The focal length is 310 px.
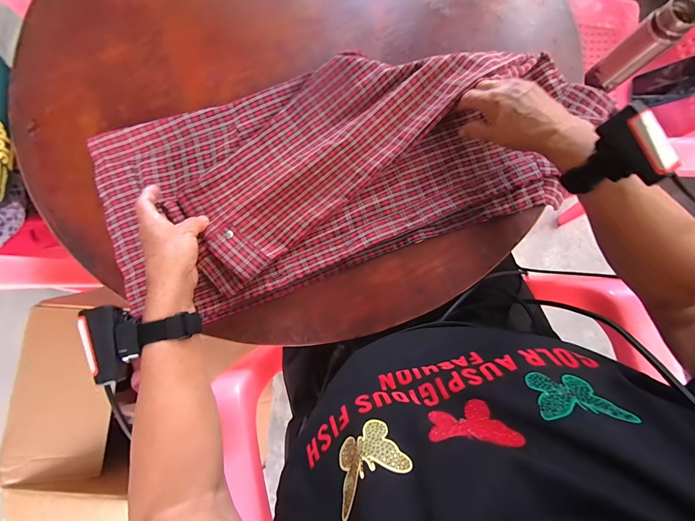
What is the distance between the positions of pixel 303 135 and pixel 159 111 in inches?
8.30

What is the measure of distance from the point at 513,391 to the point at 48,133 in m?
0.624

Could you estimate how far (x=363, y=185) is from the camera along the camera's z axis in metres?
0.409

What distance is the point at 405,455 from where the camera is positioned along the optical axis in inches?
7.48

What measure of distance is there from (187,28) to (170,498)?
1.898 feet

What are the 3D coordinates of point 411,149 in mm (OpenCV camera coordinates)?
(85, -148, 412)

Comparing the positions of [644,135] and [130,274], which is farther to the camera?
[130,274]

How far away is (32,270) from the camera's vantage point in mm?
424

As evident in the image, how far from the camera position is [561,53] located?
44.9cm

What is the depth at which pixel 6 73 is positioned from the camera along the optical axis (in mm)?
458

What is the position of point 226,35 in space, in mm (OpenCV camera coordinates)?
(-175, -328, 449)

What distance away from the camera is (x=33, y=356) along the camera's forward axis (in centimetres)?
57.3

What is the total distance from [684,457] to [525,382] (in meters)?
0.077

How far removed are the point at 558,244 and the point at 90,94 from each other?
43.18 inches

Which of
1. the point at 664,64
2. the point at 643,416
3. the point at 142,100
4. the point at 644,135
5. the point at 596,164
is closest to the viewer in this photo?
the point at 643,416

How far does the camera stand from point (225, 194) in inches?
15.86

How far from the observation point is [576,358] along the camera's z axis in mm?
241

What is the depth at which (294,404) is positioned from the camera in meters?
0.454

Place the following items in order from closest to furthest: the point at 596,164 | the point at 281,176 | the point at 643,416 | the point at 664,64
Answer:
the point at 643,416 → the point at 596,164 → the point at 281,176 → the point at 664,64

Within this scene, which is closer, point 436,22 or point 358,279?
point 358,279

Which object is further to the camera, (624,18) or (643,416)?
(624,18)

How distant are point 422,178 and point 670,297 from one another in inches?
10.94

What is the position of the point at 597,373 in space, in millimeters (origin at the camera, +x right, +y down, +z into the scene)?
(183, 83, 226)
